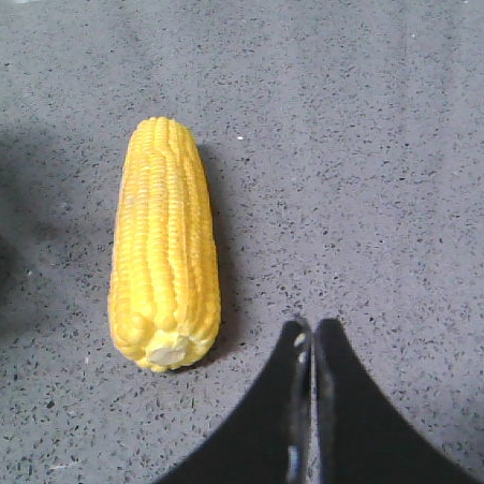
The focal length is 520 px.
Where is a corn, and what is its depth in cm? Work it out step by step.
Location: (163, 301)
Opposite edges: (114, 244), (214, 244)
Size in the image = 214 - 114 = 100 px
True size ~ 4.7 cm
Distance = focal length * true size / size in the image = 520 * 4.7 / 100 = 24.4 cm
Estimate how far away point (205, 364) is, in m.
0.26
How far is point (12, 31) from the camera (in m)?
0.49
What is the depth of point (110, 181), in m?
0.35
